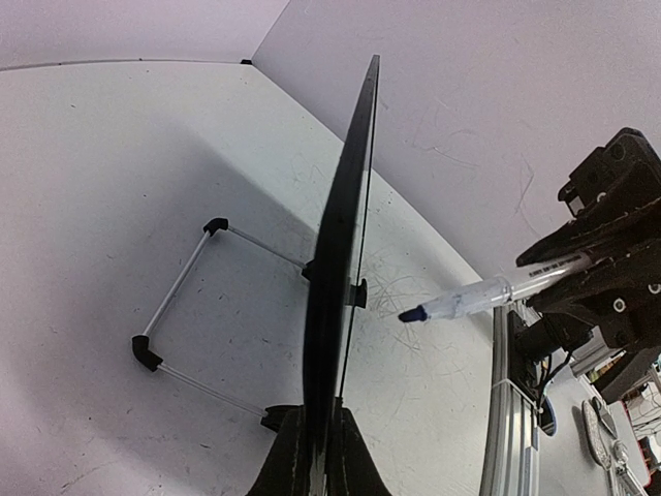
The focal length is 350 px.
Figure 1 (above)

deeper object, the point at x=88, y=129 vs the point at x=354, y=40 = point at x=354, y=40
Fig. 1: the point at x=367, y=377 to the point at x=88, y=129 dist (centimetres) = 37.5
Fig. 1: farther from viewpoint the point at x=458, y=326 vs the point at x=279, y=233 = point at x=458, y=326
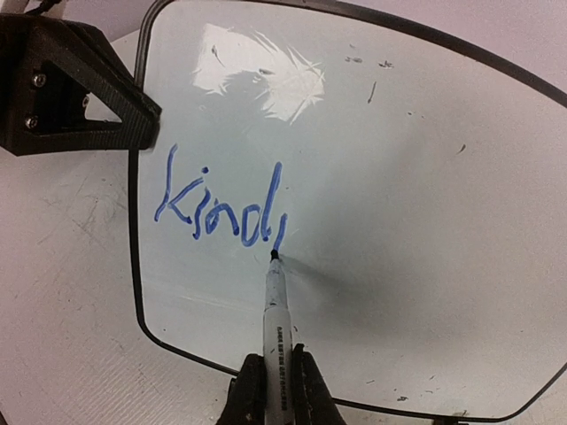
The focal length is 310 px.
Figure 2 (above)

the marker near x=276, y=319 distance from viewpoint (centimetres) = 9.9
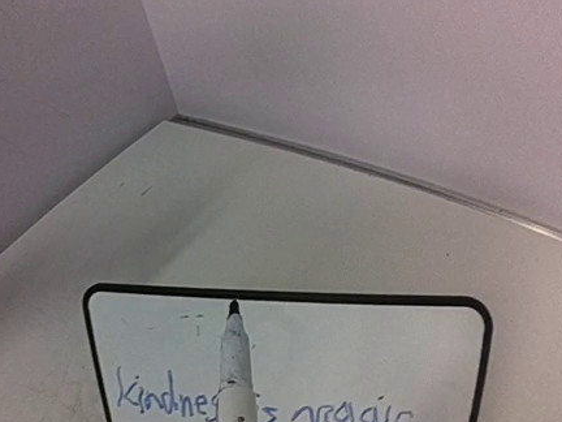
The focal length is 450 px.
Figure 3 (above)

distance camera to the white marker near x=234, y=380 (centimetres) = 10.3
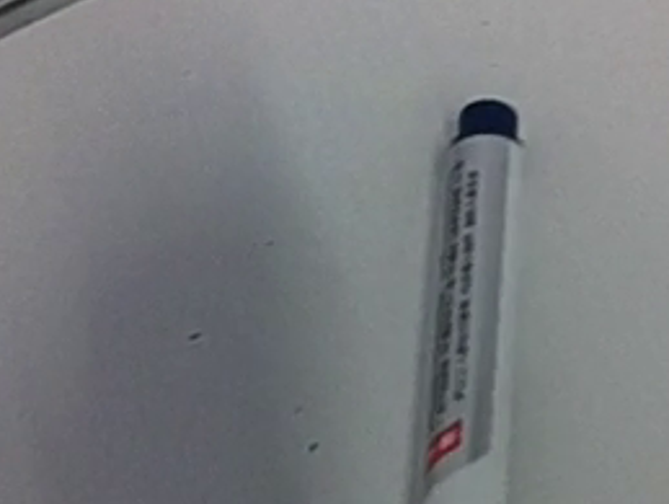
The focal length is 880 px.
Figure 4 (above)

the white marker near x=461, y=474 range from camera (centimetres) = 10.2
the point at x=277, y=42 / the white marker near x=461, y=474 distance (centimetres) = 8.0
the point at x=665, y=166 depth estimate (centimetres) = 12.3
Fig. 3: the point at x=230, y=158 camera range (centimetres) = 75.9
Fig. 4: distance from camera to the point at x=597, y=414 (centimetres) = 10.7
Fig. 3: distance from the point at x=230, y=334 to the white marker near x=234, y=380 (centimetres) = 2.0
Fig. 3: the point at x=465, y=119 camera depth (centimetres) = 56.3
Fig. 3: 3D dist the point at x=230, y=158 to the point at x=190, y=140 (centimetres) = 11.7
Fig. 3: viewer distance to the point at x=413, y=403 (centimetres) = 26.6
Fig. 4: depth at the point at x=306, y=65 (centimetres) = 14.2
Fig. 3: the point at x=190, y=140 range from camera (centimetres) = 82.7
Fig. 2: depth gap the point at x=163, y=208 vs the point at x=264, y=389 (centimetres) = 6.3
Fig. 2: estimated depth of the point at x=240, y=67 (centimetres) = 10.5
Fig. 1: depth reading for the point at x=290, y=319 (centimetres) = 30.4
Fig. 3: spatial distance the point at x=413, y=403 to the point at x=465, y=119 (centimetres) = 41.8
